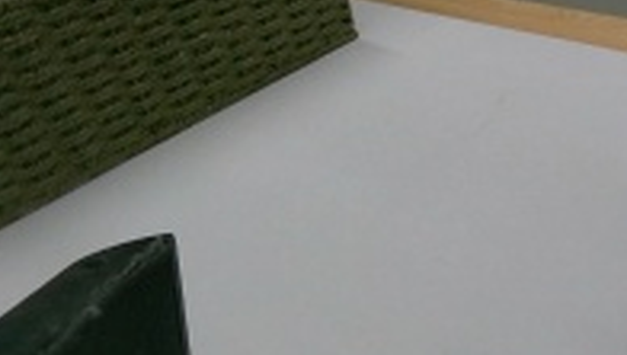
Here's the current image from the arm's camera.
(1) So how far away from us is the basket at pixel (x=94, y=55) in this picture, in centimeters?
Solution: 46.5 centimeters
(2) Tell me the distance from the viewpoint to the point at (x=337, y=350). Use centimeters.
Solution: 30.2 centimeters
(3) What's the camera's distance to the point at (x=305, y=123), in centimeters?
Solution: 48.5 centimeters
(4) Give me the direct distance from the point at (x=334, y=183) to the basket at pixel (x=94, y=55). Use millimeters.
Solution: 172 millimeters
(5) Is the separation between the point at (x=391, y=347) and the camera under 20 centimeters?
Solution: Nope
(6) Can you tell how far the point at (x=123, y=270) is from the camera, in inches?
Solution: 3.3 inches
